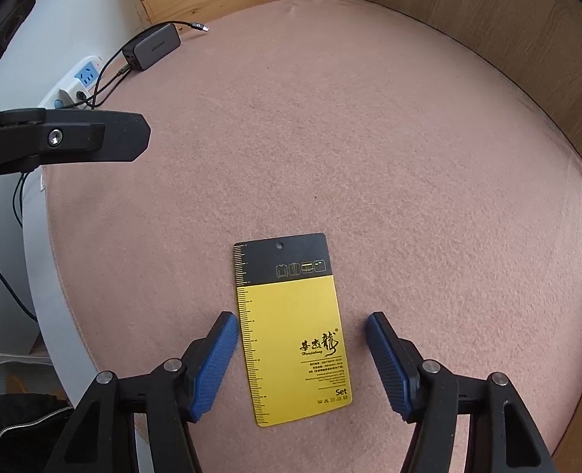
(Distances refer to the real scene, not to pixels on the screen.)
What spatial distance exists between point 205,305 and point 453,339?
13.8 cm

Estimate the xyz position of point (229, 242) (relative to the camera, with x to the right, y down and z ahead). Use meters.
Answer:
(-0.033, 0.003, 0.134)

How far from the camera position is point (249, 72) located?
0.190 metres

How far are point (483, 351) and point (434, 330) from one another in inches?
1.62

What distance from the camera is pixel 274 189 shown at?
14.4 centimetres

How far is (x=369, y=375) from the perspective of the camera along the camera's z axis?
106 mm

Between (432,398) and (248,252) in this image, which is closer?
(432,398)

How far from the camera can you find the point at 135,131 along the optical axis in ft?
0.242

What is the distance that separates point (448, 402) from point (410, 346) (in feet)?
0.112

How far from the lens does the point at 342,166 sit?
0.484 feet

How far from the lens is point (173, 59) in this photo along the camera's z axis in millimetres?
218

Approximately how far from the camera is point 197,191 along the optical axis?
0.147 m

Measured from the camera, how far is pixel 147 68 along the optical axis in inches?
8.65

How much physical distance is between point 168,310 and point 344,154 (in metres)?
0.141

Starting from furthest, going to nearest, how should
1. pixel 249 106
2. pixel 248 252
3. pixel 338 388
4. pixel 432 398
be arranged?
pixel 249 106
pixel 248 252
pixel 338 388
pixel 432 398

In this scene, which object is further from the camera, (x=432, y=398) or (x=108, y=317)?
(x=108, y=317)

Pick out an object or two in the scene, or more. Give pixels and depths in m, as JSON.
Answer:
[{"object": "pink felt mat", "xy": [380, 153], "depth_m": 0.151}]

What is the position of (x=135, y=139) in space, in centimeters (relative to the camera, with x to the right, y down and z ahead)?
(-5.8, -3.7, 7.5)
